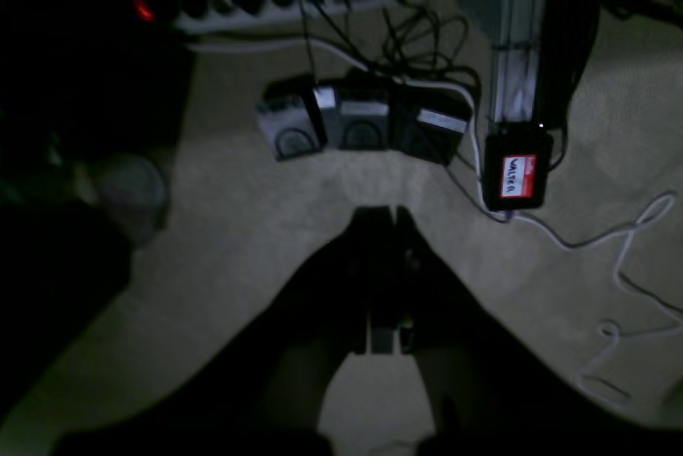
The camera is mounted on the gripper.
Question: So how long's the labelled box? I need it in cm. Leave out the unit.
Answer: 15.3

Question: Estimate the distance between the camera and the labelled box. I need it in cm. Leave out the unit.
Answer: 58.5

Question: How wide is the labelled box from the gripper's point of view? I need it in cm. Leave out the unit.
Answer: 10.5

